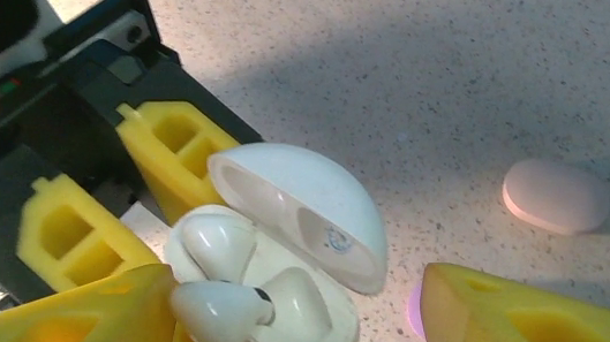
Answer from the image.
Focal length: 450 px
Question: on the wrist cam picture how far up or down is the white pebble-shaped charging case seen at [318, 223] from where the fingers aim
Answer: Up by 14 mm.

Question: distance from fingertips to the earbud seen at [218, 313]?
Answer: Roughly 18 mm.

Question: What's the sideways correction so the jaws line up with the white pebble-shaped charging case?
Answer: Right by 4 mm.

